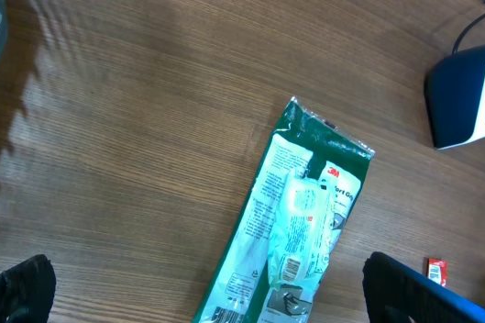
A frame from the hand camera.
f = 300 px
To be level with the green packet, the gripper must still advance 10 inches.
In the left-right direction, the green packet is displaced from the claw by 5 inches to the right.
